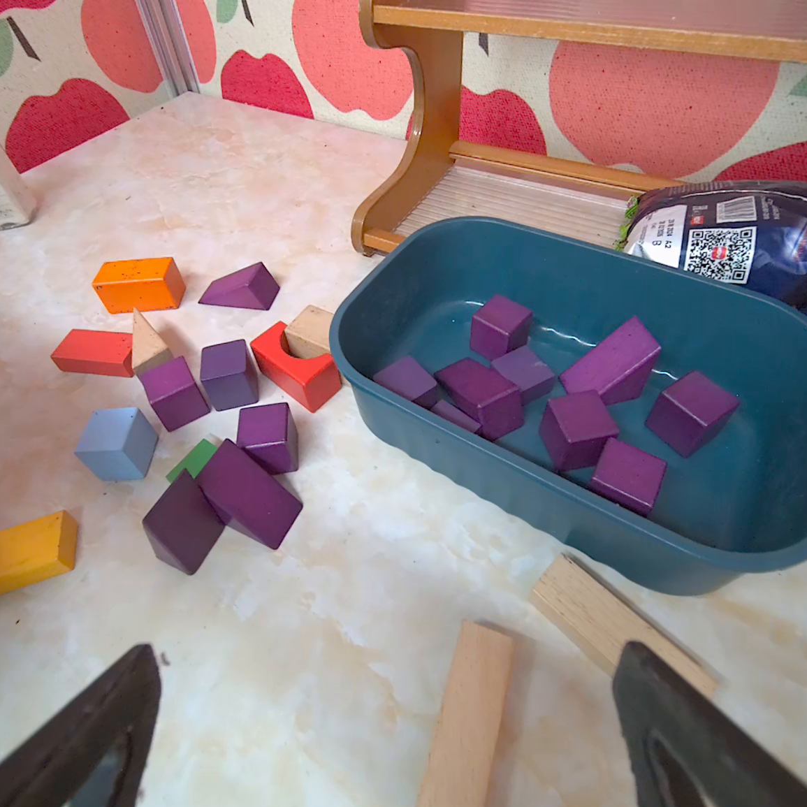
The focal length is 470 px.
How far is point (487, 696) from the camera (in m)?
0.197
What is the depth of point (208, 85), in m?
0.710
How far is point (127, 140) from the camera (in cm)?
62.3
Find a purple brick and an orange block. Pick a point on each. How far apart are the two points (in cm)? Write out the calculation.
Purple brick: at (613, 371), depth ~ 28.6 cm
Orange block: at (134, 284), depth ~ 37.4 cm
Gap across the image ~ 34.5 cm
Depth gap = 37.4 - 28.6 = 8.8 cm
Total distance = sqrt(gap across the image**2 + depth gap**2) = sqrt(34.5**2 + 8.8**2) = 35.6 cm
